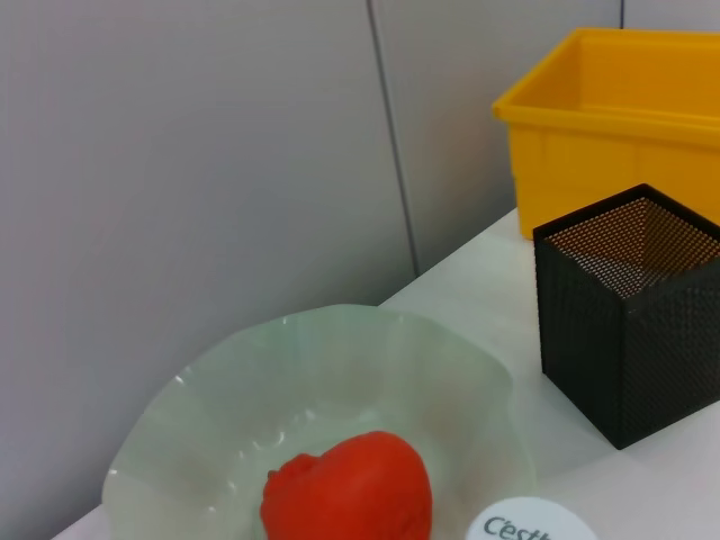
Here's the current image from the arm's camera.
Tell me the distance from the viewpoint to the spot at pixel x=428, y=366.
15.6 in.

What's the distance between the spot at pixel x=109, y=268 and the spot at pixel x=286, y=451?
5.8 in.

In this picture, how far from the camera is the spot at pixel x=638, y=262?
15.8 in.

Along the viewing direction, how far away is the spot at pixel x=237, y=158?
16.4 in.

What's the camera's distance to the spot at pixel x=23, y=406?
14.8 in.

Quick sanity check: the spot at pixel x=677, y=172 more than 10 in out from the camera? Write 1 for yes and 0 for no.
1

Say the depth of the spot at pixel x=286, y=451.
16.1 in.

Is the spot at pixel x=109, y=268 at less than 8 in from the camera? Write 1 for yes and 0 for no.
0

